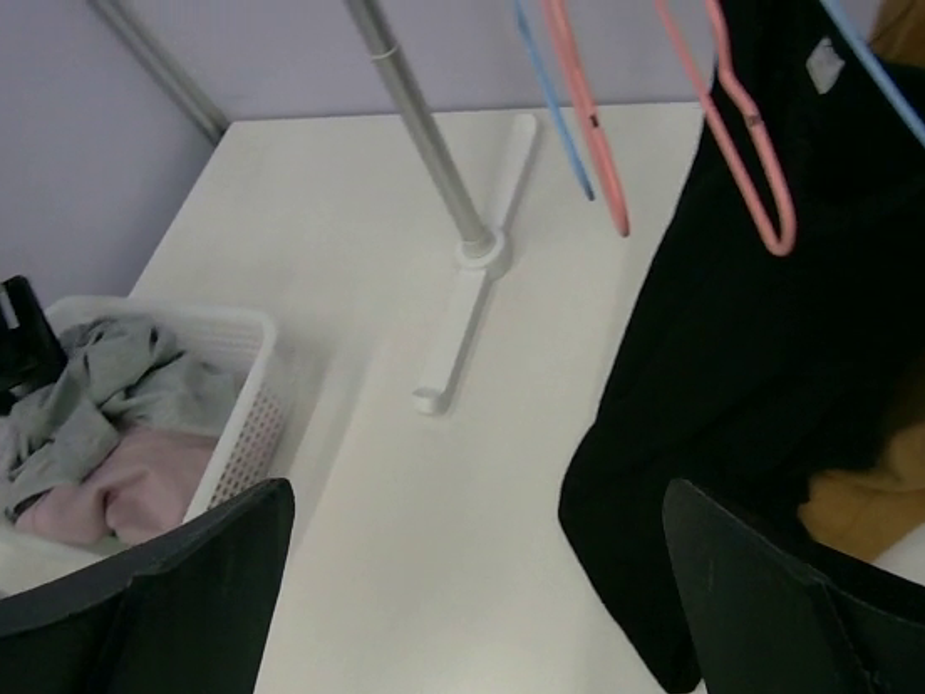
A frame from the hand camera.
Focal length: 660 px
How far across, left or right, is the black garment @ column 758, row 364 from the jaws (cm)?
=> It's 16.6 cm right.
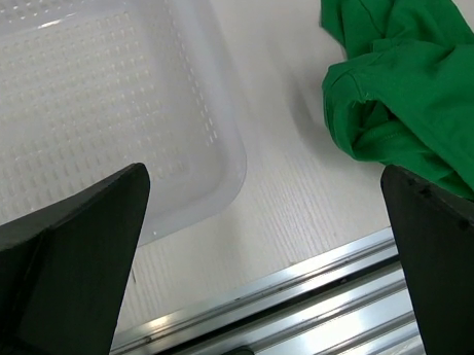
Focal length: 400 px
How far across, left or right, is the green garment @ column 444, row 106 from the jaws (cm)?
=> It's 15.5 cm right.
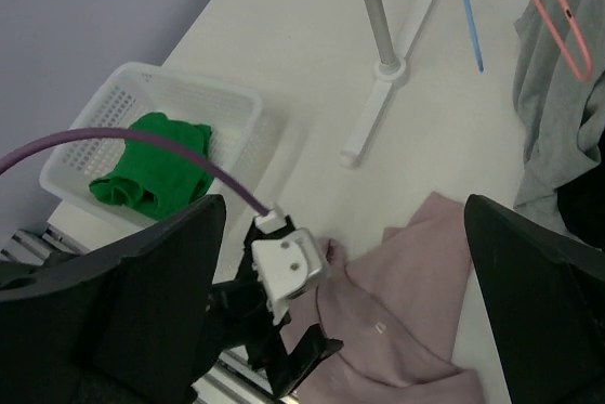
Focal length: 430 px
How far across, left or right, is the pink garment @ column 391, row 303 from the jaws (cm)?
=> It's 5.7 cm right.
